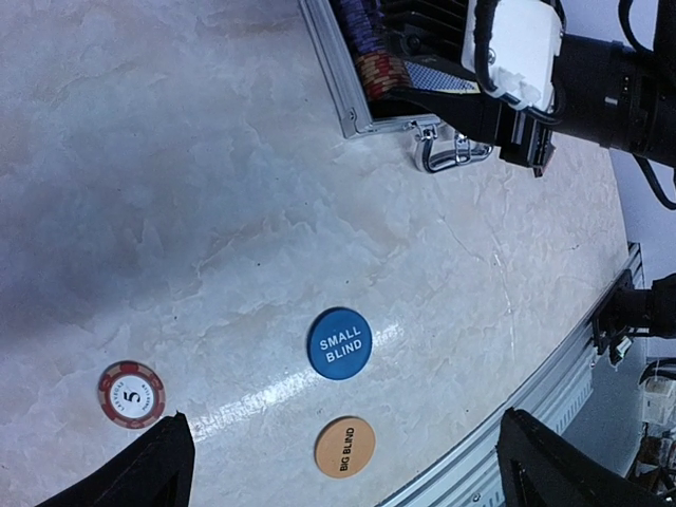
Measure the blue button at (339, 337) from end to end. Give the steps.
Actual size ~ 4.9 cm
Endpoints: (339, 307), (339, 379)
Size in the image = 379 - 307 = 72 px
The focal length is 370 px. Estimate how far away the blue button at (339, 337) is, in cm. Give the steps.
Depth = focal length * actual size / size in the image = 370 * 4.9 / 72 = 25.2 cm
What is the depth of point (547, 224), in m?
0.389
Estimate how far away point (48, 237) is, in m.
0.162
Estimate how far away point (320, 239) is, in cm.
24.5
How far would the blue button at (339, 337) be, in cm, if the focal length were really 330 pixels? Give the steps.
Depth = focal length * actual size / size in the image = 330 * 4.9 / 72 = 22.5 cm
